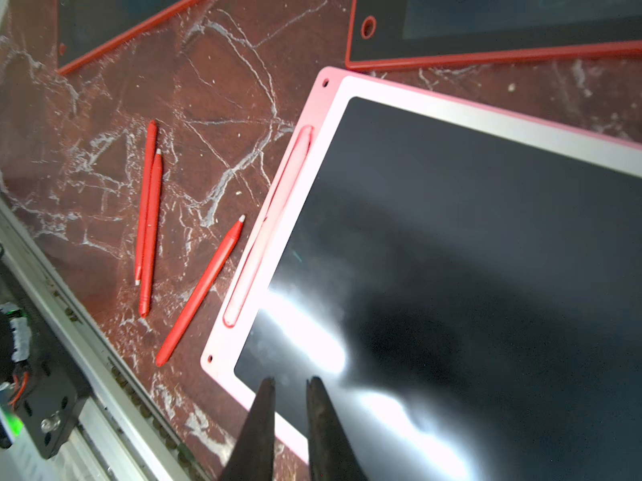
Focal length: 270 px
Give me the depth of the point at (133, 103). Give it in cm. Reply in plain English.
Estimated at 20.1 centimeters.
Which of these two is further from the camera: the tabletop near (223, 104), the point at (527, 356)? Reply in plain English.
The tabletop near (223, 104) is further.
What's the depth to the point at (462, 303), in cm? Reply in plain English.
Roughly 13.2 centimeters.
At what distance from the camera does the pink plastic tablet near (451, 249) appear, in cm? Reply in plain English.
Roughly 13.4 centimeters from the viewpoint.
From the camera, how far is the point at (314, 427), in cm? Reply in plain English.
7.3 centimeters from the camera.
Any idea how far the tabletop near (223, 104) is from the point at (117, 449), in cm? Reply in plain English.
Somewhere around 24.9 centimeters.
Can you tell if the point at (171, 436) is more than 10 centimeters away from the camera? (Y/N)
Y
